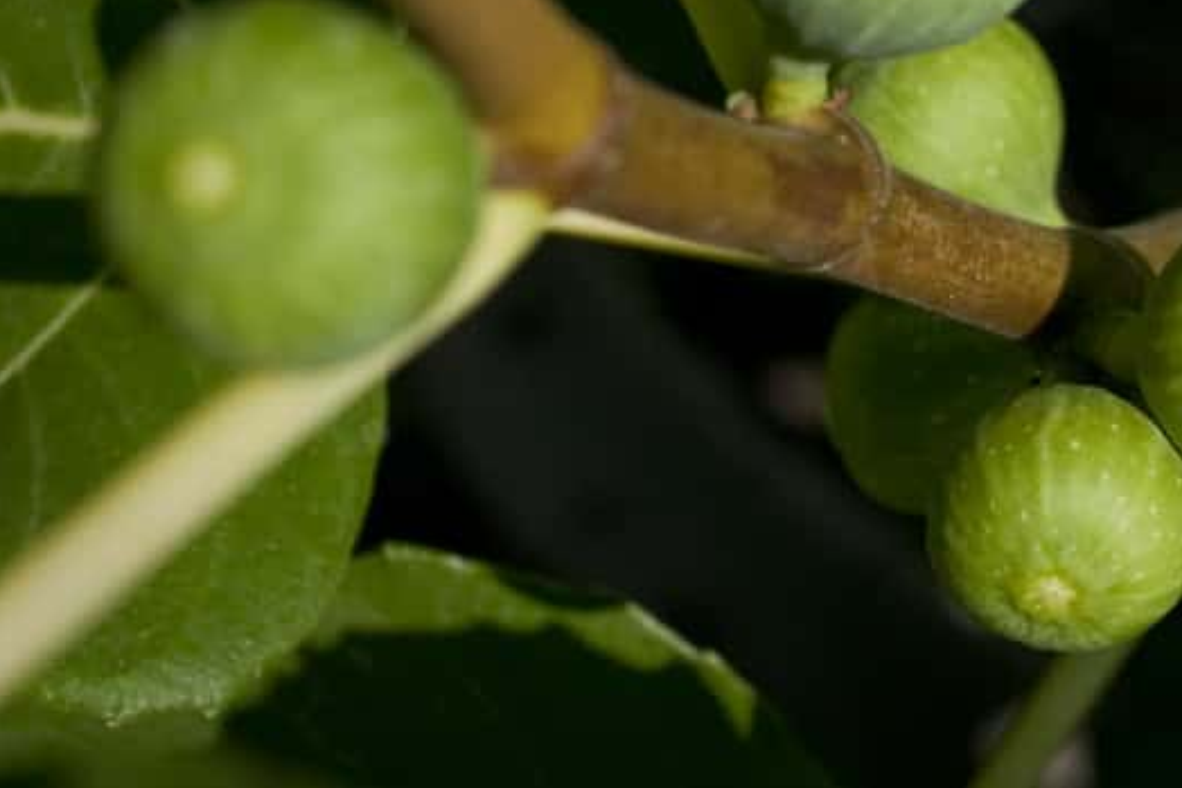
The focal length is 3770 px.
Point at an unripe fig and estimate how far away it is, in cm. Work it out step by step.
Pixel: (287, 177)
Edges: (102, 136), (472, 226)
Apparent size = √((472 - 102)² + (226 - 136)²) = 381 px
True size ≈ 3.0 cm
Depth = focal length × true size / apparent size = 3770 × 3.0 / 381 = 29.7 cm
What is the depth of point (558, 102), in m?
0.323
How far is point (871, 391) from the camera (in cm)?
43.6
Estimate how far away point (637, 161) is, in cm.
33.6
